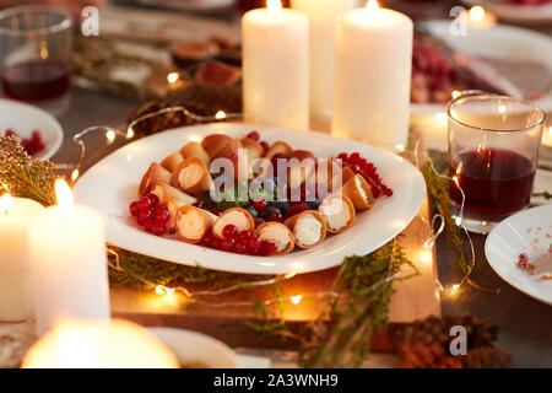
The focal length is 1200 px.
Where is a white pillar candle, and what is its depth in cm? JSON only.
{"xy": [68, 262], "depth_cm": 83.2}
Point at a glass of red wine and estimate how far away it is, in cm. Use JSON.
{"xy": [492, 157], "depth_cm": 103.6}
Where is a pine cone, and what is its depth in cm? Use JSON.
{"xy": [438, 342], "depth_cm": 88.0}
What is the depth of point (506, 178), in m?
1.029
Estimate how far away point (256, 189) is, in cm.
101.9
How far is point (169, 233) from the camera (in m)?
0.988
